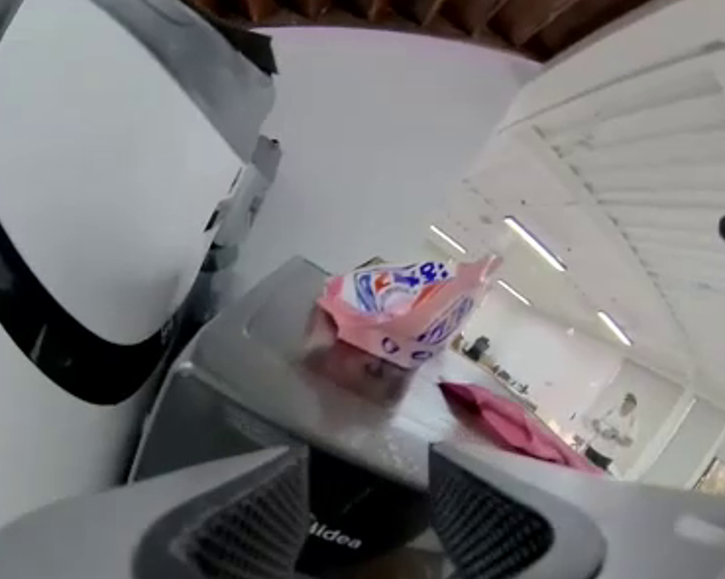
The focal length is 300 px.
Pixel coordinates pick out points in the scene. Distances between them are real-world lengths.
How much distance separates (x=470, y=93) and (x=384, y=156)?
2.027ft

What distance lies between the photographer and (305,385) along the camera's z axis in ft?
0.553

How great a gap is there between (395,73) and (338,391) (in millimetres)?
1634

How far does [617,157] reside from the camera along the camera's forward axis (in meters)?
1.657

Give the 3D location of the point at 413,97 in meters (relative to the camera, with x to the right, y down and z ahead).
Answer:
(0.256, -0.994, 1.366)

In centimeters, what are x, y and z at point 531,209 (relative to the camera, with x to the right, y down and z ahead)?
(199.7, -97.7, 317.4)

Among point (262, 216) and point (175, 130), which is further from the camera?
point (262, 216)

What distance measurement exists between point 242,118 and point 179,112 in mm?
136

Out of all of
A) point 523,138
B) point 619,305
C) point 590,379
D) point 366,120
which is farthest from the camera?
point 590,379

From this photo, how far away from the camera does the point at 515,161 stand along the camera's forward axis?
8.330 feet

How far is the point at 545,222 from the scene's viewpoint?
320.5cm

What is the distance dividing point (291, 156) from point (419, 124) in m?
0.670

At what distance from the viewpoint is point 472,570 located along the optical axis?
71 mm

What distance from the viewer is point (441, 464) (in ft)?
0.319

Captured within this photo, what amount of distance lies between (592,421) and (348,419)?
6.286 m

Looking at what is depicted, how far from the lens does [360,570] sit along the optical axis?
138 millimetres

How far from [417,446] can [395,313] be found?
0.124 metres

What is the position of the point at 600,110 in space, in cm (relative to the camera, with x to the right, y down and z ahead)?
(152.8, -118.8, 144.4)

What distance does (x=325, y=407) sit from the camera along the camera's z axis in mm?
158

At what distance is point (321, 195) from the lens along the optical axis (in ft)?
4.722

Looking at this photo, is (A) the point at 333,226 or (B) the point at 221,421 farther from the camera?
(A) the point at 333,226

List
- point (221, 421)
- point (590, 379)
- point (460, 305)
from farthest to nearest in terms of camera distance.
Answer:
point (590, 379), point (460, 305), point (221, 421)
